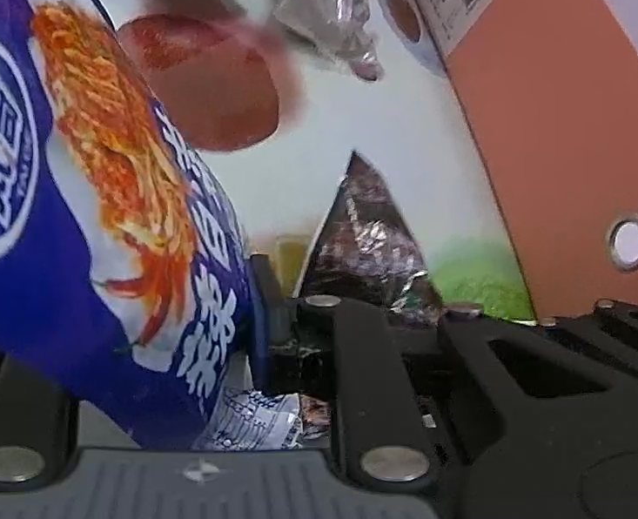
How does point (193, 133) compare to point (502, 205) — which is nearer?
point (193, 133)

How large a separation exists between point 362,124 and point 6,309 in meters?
0.29

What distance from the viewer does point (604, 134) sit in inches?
11.57

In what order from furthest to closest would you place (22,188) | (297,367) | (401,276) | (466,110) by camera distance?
(466,110) → (401,276) → (297,367) → (22,188)

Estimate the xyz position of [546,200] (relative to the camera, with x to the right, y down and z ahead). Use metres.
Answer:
(0.120, -0.026, 0.328)

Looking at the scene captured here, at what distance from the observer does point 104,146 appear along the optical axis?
0.280 feet

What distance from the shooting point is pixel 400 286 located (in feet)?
0.74

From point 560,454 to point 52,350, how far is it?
5.9 centimetres

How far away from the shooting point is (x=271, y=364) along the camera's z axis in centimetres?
11.7

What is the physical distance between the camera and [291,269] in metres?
0.27

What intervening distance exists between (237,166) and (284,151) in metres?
0.03

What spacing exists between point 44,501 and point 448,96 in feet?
1.22

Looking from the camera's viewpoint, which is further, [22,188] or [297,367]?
[297,367]

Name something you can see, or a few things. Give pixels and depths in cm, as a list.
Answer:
- orange file box [630,102]: 27.9 cm
- blue snack bag [50,138]: 7.4 cm

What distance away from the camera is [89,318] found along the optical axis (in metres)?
0.08

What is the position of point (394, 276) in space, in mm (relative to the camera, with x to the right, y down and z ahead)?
(26, 6, 226)

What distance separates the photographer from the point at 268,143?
29.5 centimetres

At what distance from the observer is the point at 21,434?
6.6 cm
